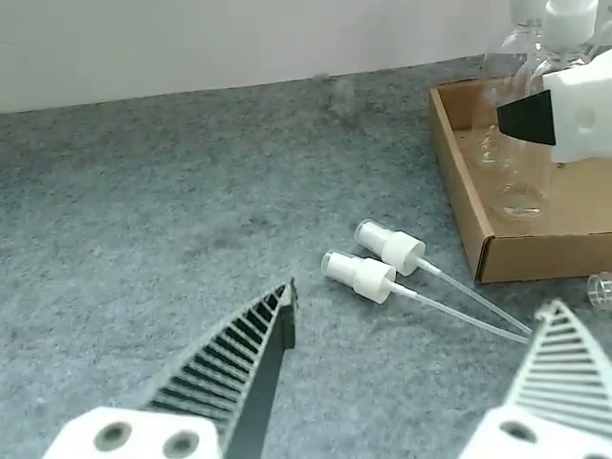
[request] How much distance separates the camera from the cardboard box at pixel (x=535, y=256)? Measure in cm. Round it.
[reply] ~23 centimeters
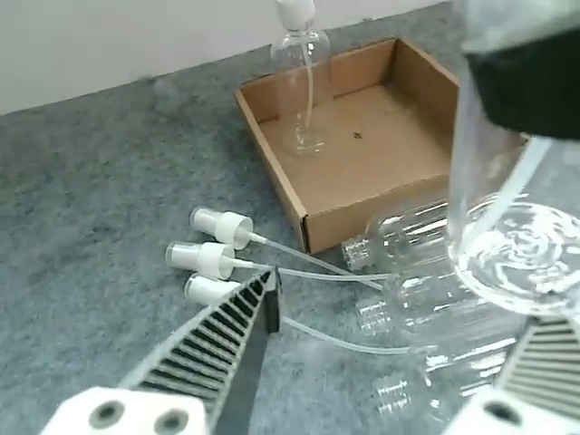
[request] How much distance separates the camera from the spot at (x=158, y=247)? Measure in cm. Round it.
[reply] ~29 centimeters
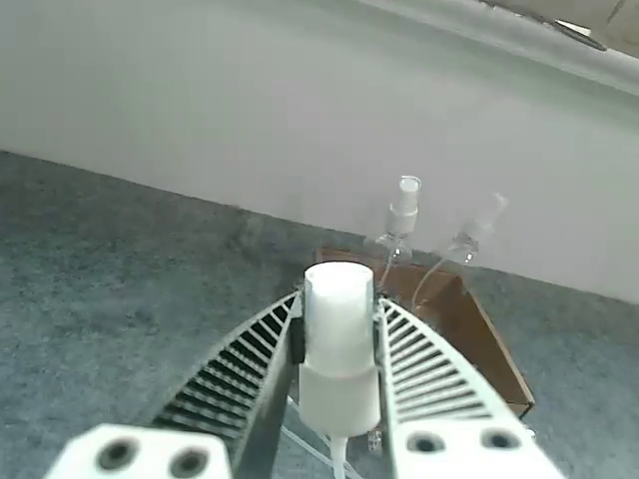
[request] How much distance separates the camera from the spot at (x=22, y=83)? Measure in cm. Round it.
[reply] ~44 centimeters
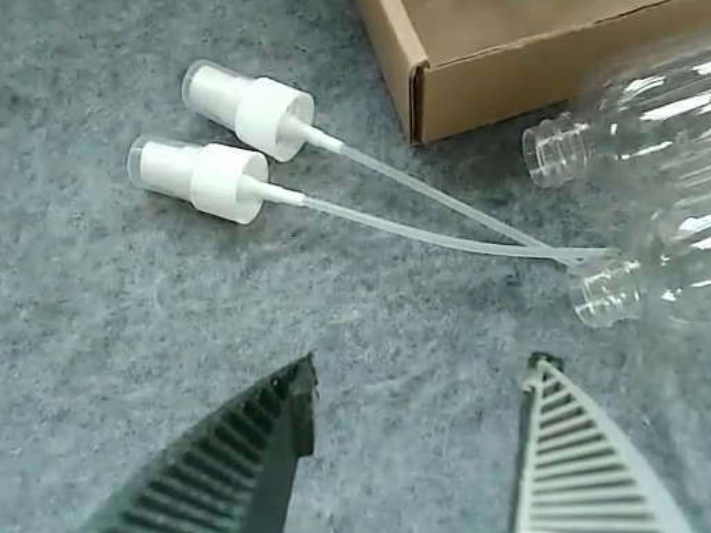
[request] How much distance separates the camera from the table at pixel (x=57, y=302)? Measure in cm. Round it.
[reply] ~20 centimeters
